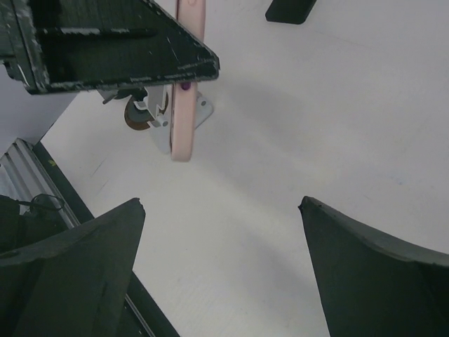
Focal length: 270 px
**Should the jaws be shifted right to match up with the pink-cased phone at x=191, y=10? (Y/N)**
N

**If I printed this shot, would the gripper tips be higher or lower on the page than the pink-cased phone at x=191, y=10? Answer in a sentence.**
In the shot, the gripper tips appear lower than the pink-cased phone at x=191, y=10.

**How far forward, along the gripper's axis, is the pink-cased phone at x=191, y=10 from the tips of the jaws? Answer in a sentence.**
The approach-axis offset between the TCP and the pink-cased phone at x=191, y=10 is 6.5 cm.

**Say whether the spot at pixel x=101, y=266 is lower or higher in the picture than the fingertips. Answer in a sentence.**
In the picture, the spot at pixel x=101, y=266 appears lower than the fingertips.

